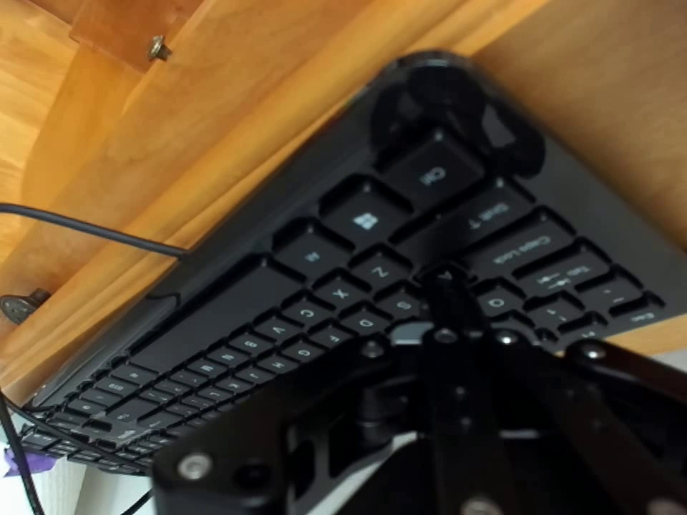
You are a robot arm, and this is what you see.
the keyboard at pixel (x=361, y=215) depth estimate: 0.138 meters
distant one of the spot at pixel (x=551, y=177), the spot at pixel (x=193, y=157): the spot at pixel (x=193, y=157)
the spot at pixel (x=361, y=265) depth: 0.158 meters
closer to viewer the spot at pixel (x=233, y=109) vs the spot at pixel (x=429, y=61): the spot at pixel (x=429, y=61)
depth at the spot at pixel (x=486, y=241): 0.146 meters
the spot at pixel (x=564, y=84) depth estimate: 0.124 meters
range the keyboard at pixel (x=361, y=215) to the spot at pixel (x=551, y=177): 0.047 meters
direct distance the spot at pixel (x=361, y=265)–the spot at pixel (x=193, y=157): 0.099 meters
